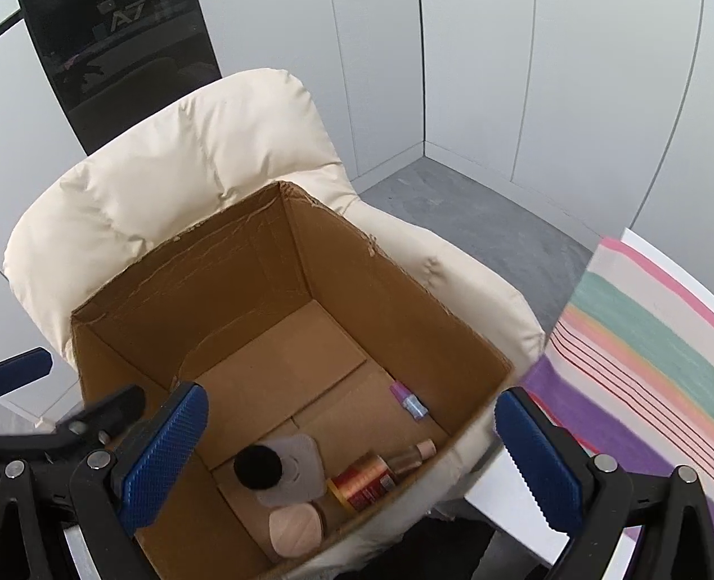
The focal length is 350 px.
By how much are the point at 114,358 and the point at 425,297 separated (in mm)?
334

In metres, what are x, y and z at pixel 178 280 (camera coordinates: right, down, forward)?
(-0.196, -0.010, 0.346)

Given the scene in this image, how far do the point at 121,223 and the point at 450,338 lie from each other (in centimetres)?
42.3

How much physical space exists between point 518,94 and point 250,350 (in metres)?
1.055

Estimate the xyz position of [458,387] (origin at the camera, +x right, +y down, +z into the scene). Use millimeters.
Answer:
(89, 85, 285)

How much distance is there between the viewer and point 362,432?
392mm

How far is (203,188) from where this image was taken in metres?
0.439

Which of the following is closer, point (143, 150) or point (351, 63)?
point (143, 150)

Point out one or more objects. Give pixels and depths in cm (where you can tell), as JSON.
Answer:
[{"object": "striped cloth", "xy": [658, 361]}, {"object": "small purple-blue bottle", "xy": [408, 401], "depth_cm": 39.7}, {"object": "open cardboard box", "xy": [213, 293], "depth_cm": 39.4}]

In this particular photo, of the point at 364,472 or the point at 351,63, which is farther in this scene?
the point at 351,63

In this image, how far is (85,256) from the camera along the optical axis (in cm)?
34.2

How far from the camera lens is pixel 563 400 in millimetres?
346

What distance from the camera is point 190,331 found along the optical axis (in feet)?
1.331

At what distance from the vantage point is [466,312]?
395 millimetres

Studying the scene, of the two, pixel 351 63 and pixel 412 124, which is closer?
pixel 351 63

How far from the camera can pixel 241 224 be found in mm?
356

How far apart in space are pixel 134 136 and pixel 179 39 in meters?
0.422

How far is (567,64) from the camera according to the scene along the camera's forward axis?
685mm
